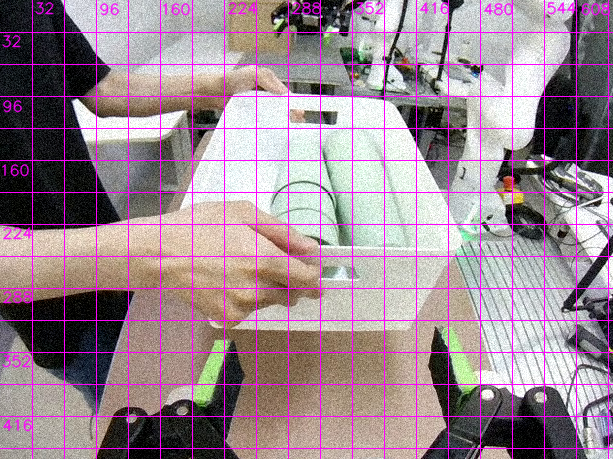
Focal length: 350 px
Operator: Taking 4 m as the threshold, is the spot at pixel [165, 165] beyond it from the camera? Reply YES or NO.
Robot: NO
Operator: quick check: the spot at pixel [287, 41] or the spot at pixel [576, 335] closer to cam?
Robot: The spot at pixel [576, 335]
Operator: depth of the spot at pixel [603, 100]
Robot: Approx. 2.18 m
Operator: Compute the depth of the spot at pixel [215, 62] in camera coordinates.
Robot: Approx. 1.97 m
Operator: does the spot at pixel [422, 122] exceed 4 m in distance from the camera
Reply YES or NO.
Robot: NO
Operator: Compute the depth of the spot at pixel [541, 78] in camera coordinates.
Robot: Approx. 0.63 m
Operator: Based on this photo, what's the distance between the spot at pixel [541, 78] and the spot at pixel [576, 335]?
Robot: Approx. 0.61 m
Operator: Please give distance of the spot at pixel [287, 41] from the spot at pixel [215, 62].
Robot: Approx. 0.51 m
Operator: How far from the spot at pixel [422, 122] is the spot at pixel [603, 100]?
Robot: Approx. 1.98 m
